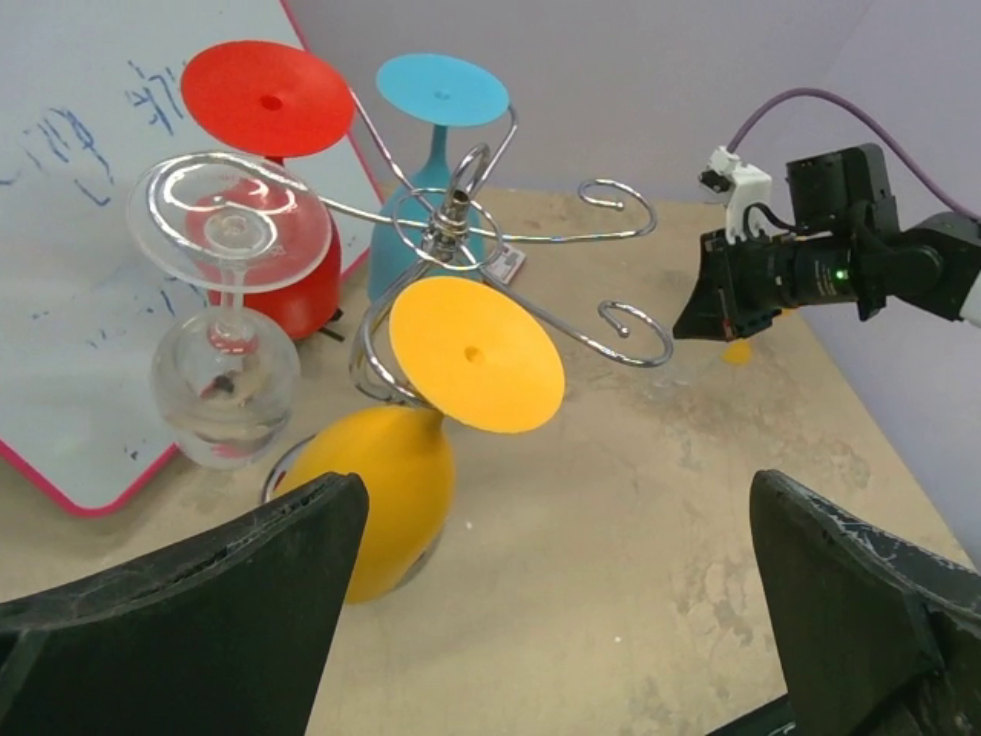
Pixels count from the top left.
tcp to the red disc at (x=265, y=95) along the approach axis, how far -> 0.226 meters
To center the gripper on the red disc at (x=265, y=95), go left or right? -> Left
